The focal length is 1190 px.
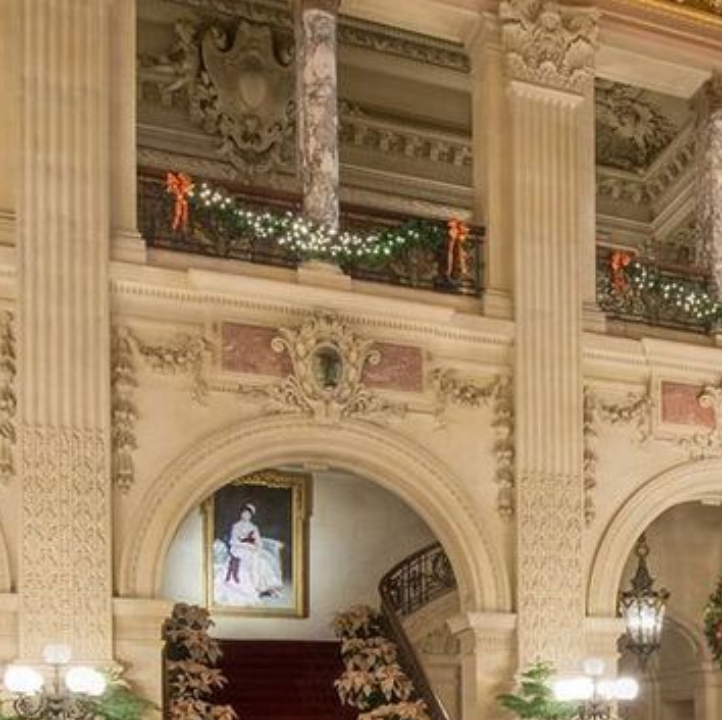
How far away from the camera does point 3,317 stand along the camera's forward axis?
26.4 feet

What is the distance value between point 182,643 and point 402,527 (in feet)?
13.8

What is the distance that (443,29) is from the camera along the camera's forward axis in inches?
412

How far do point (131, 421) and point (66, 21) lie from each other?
2821 millimetres

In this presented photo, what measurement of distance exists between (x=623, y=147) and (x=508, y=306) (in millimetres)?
6516

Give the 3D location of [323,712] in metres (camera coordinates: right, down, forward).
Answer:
(-0.35, 3.26, 10.73)

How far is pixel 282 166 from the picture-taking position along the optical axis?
13370 millimetres

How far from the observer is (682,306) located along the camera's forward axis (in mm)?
10580

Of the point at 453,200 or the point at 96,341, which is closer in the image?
the point at 96,341

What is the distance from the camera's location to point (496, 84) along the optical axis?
10106 mm

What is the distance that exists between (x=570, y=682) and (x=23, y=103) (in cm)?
571

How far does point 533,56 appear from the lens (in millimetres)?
10081

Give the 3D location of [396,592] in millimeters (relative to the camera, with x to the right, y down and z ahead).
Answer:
(408, 2658, 13455)

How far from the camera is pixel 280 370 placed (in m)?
8.85

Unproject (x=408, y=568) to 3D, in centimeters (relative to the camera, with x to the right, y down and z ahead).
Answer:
(55, 241, 1365)

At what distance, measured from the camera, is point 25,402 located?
25.8 ft

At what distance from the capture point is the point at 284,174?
13.4m

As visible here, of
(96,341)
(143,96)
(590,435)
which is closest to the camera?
(96,341)

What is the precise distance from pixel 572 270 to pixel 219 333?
119 inches

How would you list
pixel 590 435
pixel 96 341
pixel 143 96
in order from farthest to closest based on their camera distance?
pixel 143 96, pixel 590 435, pixel 96 341

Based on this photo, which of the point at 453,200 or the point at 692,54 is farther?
the point at 453,200

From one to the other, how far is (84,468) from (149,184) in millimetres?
2291

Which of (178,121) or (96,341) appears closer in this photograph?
(96,341)
